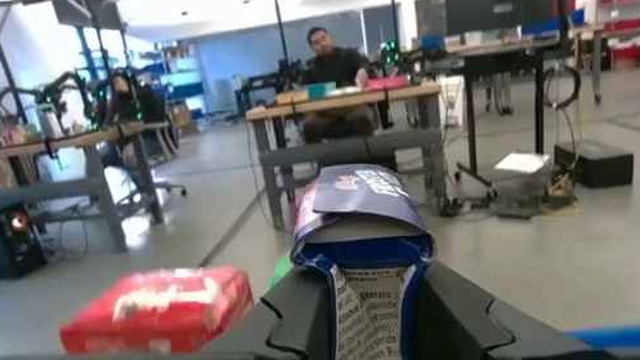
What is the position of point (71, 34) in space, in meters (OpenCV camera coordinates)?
(-2.665, -1.559, 4.611)

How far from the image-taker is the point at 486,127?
4800mm

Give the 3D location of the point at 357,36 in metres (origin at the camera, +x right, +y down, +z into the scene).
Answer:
(0.463, -1.758, 5.212)

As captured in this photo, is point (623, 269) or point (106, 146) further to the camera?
point (106, 146)

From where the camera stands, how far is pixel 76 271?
2804 mm

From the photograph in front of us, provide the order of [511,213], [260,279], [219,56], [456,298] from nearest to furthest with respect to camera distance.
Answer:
[456,298]
[260,279]
[511,213]
[219,56]

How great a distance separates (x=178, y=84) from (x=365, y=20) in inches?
98.47

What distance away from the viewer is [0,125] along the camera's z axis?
10.363 feet

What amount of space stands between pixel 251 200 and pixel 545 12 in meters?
2.585

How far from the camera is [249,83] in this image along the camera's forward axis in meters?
3.145

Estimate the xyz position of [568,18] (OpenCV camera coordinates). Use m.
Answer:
(1.490, -0.965, 2.478)

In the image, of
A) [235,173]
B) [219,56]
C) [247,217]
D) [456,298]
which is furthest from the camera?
[219,56]

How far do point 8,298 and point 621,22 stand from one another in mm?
7741

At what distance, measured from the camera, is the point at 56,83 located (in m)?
3.028

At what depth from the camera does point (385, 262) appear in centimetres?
8.8

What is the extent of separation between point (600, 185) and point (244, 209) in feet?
8.603

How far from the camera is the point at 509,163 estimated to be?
3051mm

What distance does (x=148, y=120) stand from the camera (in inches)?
141.82

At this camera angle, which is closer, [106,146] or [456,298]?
[456,298]

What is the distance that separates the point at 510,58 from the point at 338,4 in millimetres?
2835

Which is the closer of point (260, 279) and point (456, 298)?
point (456, 298)

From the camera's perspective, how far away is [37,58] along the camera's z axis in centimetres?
419.4

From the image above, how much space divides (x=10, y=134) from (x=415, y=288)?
369.9 centimetres
